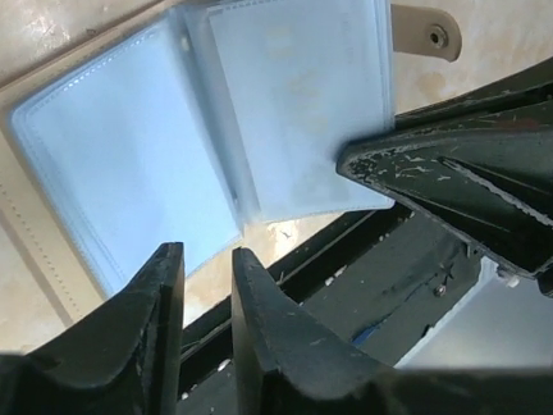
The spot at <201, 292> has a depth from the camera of 0.241 meters.
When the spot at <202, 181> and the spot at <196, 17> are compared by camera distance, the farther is the spot at <202, 181>.
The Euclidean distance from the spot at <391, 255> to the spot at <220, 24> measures 0.214 meters.
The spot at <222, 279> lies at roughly 0.249 meters from the camera.
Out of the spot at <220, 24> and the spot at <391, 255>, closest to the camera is the spot at <220, 24>.
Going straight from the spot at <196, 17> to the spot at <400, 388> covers 0.160 meters.
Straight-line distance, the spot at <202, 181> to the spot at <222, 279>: 0.059 meters.
